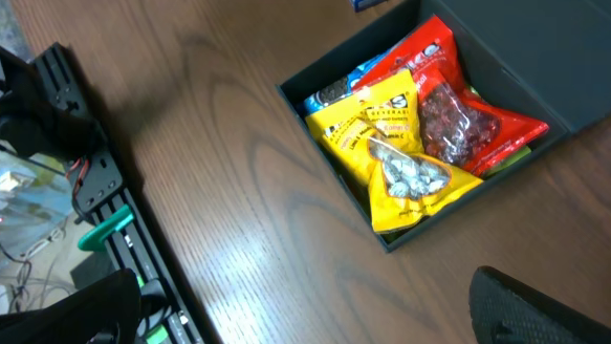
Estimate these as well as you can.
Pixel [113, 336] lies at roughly 8.6 cm from the camera.
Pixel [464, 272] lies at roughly 34.3 cm from the camera.
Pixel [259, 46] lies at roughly 46.8 cm from the camera.
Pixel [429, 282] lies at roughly 34.7 cm from the camera.
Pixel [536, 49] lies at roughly 32.1 cm from the camera.
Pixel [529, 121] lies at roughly 30.1 cm from the camera.
